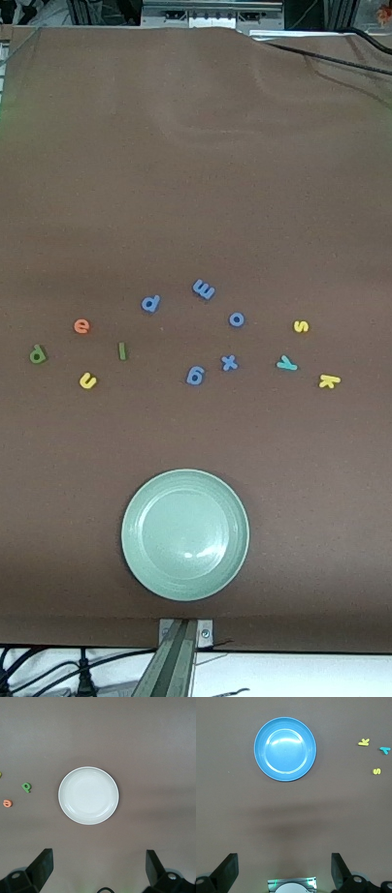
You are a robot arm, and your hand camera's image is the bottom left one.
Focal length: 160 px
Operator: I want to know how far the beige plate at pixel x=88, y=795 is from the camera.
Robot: 548 mm or so.
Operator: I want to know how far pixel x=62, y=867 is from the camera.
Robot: 628 mm or so.
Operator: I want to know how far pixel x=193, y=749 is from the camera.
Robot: 500 mm or so.
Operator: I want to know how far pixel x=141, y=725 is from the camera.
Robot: 491 mm or so.
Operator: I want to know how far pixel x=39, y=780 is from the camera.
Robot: 547 mm or so.
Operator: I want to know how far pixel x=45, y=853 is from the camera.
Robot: 140 mm or so.
